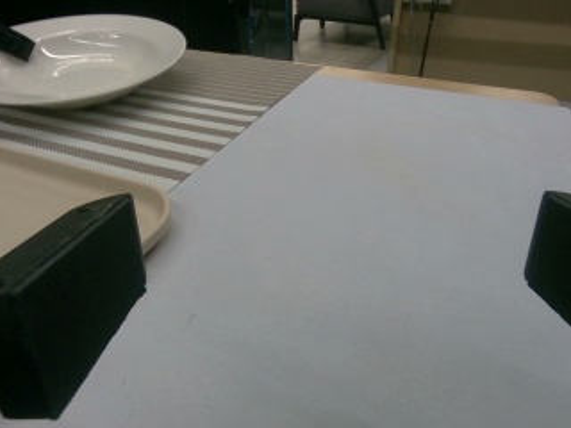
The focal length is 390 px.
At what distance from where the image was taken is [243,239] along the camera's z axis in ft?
0.701

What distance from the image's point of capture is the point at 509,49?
1.276m

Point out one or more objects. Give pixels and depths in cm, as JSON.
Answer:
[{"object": "plate", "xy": [63, 54], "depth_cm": 46.0}]

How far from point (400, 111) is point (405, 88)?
6.7 cm

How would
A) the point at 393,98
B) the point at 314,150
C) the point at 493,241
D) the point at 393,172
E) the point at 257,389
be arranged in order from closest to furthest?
1. the point at 257,389
2. the point at 493,241
3. the point at 393,172
4. the point at 314,150
5. the point at 393,98

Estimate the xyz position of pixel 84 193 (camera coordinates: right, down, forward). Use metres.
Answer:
(-0.126, -0.013, 0.250)

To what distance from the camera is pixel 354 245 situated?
0.675ft

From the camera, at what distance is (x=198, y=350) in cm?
15.9

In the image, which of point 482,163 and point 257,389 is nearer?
point 257,389

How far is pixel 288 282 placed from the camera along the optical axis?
0.613 feet

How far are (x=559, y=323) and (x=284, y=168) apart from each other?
0.183 m

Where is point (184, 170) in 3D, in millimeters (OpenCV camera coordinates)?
(-70, -31, 275)

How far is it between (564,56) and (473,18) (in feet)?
1.059

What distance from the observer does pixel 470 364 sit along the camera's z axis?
0.146 meters

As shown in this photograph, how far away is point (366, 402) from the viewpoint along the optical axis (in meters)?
0.137

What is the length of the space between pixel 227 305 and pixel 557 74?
153.4cm

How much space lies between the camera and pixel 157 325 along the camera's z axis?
0.559ft
